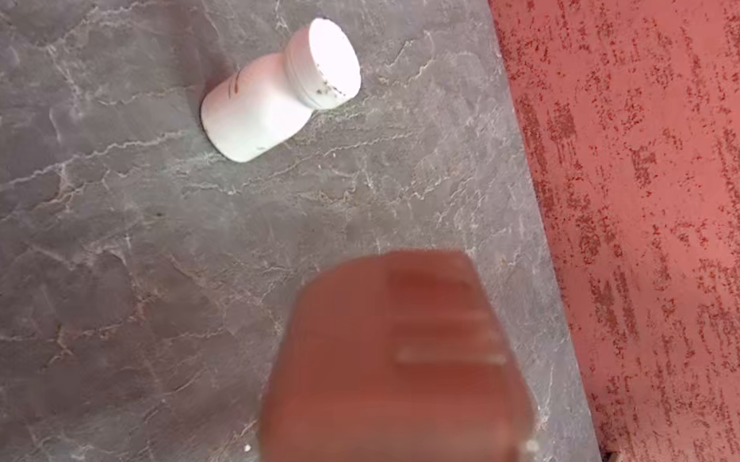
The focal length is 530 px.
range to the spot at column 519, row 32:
688 mm
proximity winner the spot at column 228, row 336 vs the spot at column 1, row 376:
the spot at column 1, row 376
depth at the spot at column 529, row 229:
577 mm
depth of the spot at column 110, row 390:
193 mm
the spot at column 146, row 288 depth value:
216 mm
